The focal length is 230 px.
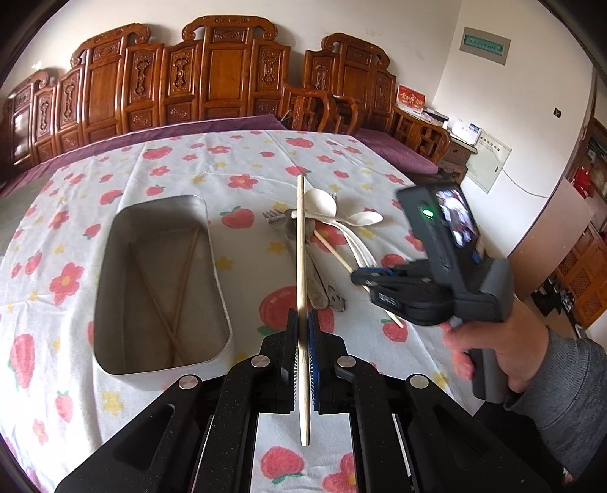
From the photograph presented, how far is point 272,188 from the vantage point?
39.8 cm

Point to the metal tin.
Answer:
(219,303)

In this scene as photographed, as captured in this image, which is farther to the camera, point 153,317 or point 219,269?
point 219,269

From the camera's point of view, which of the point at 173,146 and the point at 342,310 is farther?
the point at 173,146

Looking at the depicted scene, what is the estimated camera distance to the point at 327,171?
0.489 metres

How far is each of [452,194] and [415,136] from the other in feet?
4.662

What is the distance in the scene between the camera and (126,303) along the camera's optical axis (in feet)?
0.651

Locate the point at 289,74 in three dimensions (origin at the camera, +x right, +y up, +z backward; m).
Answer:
(-0.081, 1.064, -1.048)

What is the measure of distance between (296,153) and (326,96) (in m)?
0.385

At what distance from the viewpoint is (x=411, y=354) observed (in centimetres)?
22.7

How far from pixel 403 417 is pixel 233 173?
1.477ft

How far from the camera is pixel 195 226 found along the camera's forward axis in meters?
0.287

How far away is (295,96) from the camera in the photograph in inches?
37.20

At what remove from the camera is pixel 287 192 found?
399mm

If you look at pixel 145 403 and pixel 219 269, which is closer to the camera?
pixel 145 403

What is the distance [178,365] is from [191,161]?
416mm

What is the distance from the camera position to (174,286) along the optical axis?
231 mm

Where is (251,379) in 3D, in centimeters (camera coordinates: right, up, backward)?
(-1.6, -3.8, -6.5)
